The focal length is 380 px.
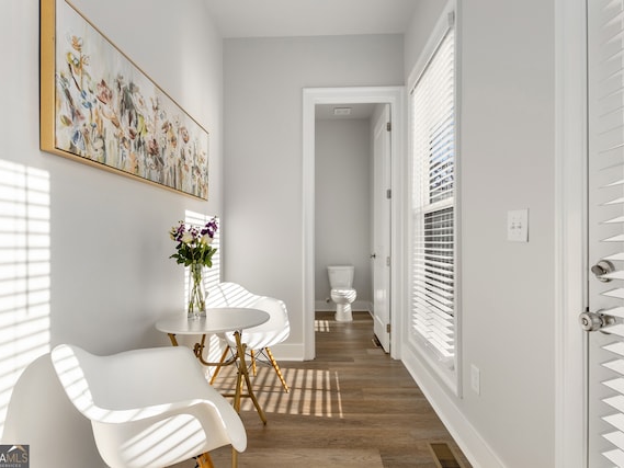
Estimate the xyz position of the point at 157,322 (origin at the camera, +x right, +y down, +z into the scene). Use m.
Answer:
(-0.79, 0.46, 1.94)

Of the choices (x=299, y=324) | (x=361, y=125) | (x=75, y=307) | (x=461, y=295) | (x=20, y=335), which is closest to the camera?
(x=20, y=335)

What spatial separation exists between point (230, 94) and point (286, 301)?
6.33 ft

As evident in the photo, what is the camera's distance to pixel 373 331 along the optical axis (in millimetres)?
4331

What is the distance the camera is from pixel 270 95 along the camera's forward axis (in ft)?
11.1

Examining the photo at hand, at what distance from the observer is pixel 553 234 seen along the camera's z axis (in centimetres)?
124

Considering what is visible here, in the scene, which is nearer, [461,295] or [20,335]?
[20,335]

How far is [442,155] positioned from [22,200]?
6.90 ft

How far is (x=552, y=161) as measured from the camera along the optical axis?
124cm

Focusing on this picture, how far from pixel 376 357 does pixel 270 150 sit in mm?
2079

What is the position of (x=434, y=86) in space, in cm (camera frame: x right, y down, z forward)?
(81, -98, 250)

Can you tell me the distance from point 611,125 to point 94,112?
173 centimetres

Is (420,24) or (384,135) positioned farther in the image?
(384,135)

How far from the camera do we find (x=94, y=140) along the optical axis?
149 centimetres

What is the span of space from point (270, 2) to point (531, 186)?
2518mm

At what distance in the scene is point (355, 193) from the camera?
18.2 ft

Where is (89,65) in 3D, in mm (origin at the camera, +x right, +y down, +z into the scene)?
(-858, -651, 1457)

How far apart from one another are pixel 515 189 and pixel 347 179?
4.10m

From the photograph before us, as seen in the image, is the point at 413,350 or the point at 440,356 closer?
the point at 440,356

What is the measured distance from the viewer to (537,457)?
1326mm

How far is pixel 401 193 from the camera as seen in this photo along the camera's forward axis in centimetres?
331

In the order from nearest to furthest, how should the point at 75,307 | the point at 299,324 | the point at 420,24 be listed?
the point at 75,307
the point at 420,24
the point at 299,324

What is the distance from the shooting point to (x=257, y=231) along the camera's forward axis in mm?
3396
